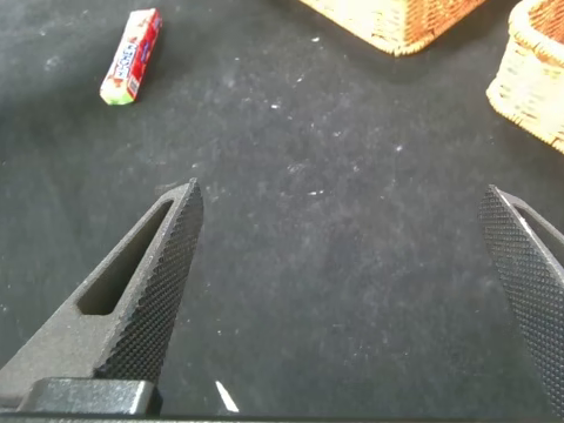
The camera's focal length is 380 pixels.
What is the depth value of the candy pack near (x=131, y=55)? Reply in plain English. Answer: 392 mm.
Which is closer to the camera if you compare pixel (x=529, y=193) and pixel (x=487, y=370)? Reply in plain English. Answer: Pixel (x=487, y=370) is in front.
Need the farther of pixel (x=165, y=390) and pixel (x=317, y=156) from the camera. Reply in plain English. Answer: Farther: pixel (x=317, y=156)
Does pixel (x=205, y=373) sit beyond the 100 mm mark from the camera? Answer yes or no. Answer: Yes
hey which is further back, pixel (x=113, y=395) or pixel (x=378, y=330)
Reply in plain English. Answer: My answer is pixel (x=378, y=330).
